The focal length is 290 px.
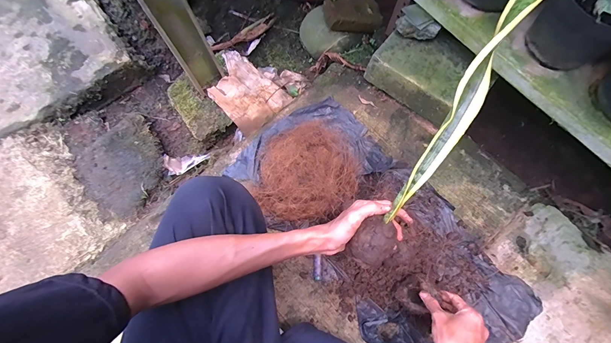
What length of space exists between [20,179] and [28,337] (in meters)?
0.633

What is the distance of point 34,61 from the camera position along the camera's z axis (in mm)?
792

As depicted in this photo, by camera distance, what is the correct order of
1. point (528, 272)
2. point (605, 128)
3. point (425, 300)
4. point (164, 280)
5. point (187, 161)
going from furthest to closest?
point (187, 161)
point (528, 272)
point (605, 128)
point (425, 300)
point (164, 280)

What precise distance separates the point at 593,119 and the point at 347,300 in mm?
587

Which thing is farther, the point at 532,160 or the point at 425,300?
the point at 532,160

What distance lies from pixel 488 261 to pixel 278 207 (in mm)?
458

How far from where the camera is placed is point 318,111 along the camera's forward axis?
709 millimetres

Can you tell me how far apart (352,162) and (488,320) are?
418 mm

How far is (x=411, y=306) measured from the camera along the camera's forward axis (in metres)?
0.529

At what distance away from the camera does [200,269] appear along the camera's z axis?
0.355 meters

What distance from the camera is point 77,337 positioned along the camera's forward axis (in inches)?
10.42

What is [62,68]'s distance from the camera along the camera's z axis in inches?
30.30

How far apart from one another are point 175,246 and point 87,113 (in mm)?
634

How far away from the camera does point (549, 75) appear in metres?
0.571

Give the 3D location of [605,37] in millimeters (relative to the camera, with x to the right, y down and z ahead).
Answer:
(498, -223, 476)

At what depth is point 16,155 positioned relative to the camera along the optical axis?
2.278 feet

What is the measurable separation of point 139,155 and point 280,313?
506mm

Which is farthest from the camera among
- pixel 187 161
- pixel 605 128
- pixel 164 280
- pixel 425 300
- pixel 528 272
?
pixel 187 161

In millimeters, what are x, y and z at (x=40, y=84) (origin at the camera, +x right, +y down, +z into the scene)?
(-696, -229, 759)

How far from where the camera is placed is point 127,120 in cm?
75.3

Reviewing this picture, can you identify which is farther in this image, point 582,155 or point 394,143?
point 582,155

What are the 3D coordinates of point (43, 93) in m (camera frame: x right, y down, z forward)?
(-0.681, -0.203, 0.749)

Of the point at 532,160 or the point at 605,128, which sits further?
the point at 532,160
